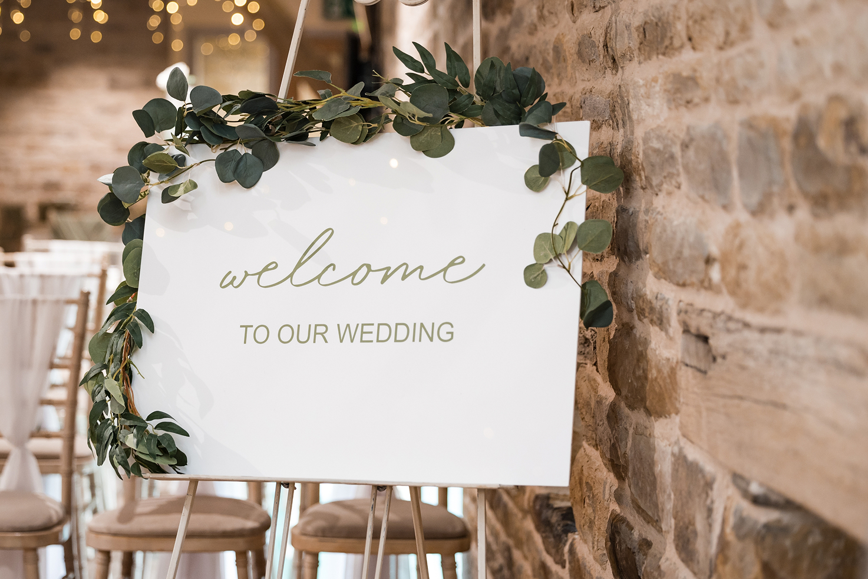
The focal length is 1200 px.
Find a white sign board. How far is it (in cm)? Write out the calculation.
Position in the image: (366, 317)
Endpoints: (155, 323), (577, 311)
Size in the image = sqrt((577 - 155)^2 + (323 - 311)^2) = 422 px
Physical size ≈ 69.3 cm
Depth = focal length * physical size / size in the image = 1200 * 69.3 / 422 = 197.1 cm
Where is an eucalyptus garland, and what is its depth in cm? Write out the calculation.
Position in the image: (257, 154)
Endpoints: (90, 342), (546, 97)
Size in the image = sqrt((546 - 90)^2 + (342 - 97)^2) = 518 px
Physical size ≈ 86.7 cm
Depth = focal length * physical size / size in the image = 1200 * 86.7 / 518 = 200.8 cm
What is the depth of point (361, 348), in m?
1.962
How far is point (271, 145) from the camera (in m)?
2.020
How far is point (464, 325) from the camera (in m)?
1.936
